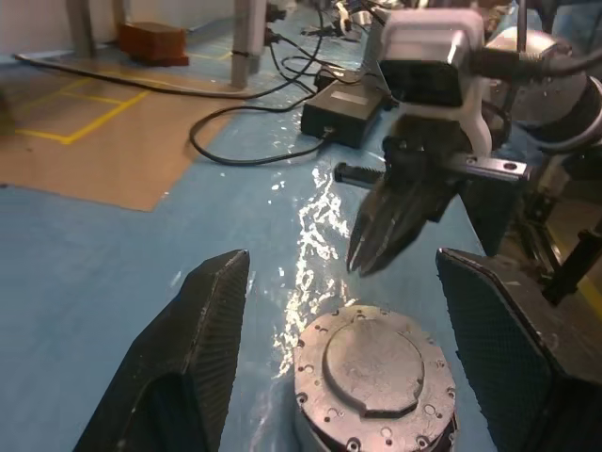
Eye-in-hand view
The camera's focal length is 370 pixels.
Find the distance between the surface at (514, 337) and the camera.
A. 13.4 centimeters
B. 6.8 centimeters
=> B. 6.8 centimeters
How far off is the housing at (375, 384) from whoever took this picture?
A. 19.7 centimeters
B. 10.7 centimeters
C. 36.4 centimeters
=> A. 19.7 centimeters
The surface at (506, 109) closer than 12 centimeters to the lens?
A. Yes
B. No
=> B. No
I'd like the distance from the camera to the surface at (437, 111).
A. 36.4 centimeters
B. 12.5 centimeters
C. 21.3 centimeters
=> C. 21.3 centimeters
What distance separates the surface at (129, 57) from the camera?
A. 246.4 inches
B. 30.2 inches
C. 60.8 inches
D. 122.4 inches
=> B. 30.2 inches
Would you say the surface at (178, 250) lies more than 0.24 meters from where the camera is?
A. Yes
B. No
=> A. Yes
